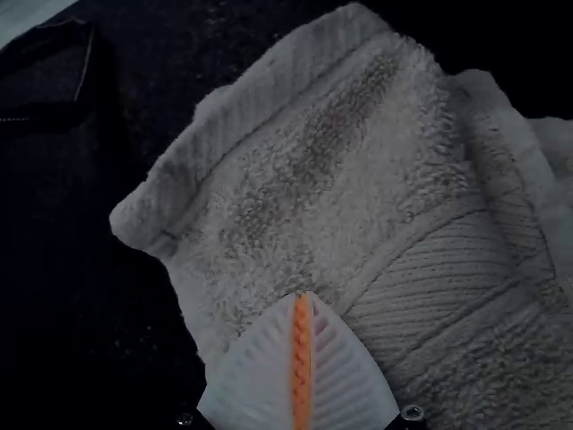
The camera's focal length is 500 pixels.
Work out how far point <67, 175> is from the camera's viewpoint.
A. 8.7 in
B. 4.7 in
A

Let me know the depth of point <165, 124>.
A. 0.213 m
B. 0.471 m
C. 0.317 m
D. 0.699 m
A

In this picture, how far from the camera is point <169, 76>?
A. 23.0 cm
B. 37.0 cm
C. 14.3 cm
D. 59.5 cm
A

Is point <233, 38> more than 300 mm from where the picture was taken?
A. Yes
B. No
B

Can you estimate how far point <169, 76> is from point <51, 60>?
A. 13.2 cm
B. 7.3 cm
A

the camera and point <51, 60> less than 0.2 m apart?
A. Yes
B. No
B

